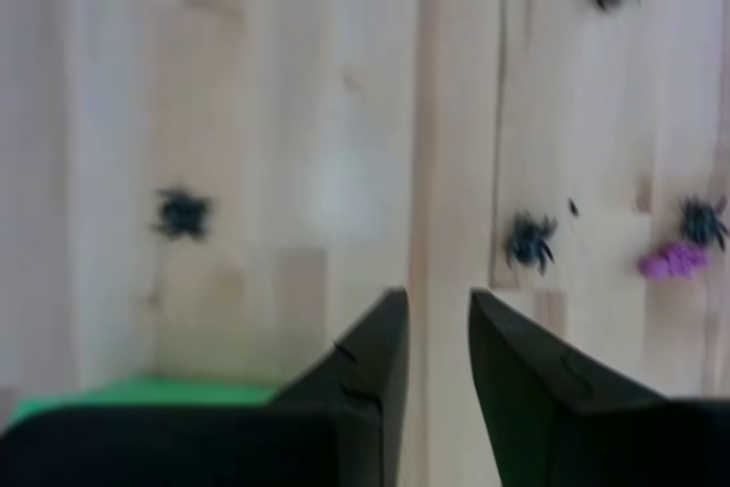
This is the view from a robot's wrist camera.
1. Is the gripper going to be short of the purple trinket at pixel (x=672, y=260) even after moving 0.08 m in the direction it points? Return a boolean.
true
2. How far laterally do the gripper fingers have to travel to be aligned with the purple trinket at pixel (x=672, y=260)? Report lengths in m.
0.131 m to the right
